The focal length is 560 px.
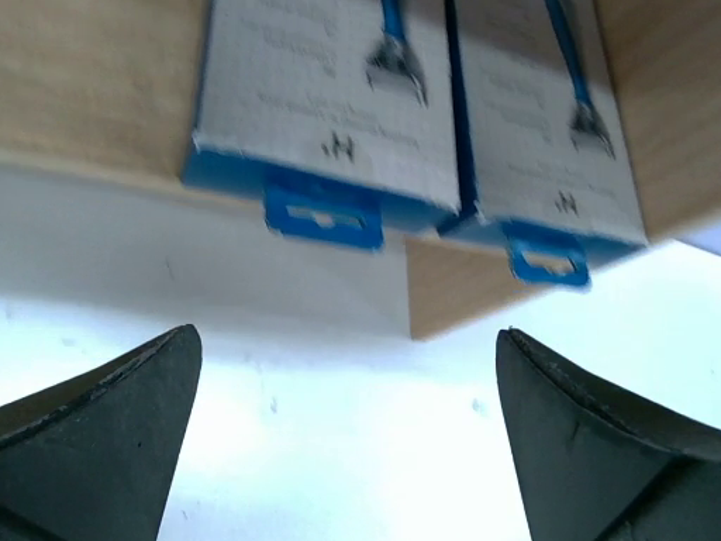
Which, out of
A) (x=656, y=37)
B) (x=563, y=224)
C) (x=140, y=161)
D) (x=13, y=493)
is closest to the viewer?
(x=13, y=493)

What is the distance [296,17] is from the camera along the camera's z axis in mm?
231

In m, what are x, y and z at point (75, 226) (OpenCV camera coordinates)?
(-0.211, -0.033, 0.411)

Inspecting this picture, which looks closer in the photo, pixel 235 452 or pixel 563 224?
pixel 563 224

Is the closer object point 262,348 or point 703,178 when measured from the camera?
point 703,178

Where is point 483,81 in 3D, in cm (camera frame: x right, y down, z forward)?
(6.1, -9.4, 27.3)

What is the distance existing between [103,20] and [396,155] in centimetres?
13.5

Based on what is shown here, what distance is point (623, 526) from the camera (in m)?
0.075

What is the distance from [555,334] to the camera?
0.583 metres

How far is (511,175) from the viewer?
26.0 centimetres

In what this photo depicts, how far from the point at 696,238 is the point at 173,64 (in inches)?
28.61

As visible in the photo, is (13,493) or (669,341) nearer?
(13,493)

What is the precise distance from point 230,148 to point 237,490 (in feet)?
0.941

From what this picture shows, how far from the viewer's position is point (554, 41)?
0.310 m

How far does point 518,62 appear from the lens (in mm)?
291

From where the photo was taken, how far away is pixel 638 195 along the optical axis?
30.0cm

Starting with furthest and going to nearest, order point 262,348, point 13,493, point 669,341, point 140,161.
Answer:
1. point 669,341
2. point 262,348
3. point 140,161
4. point 13,493

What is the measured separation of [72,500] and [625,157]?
308 millimetres

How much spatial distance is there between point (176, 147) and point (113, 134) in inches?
0.94

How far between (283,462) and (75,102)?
297 millimetres

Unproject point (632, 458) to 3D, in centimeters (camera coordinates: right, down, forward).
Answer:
(3.6, 2.5, 7.3)

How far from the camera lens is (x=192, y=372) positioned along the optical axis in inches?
5.65

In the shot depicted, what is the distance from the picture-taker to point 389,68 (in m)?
0.245
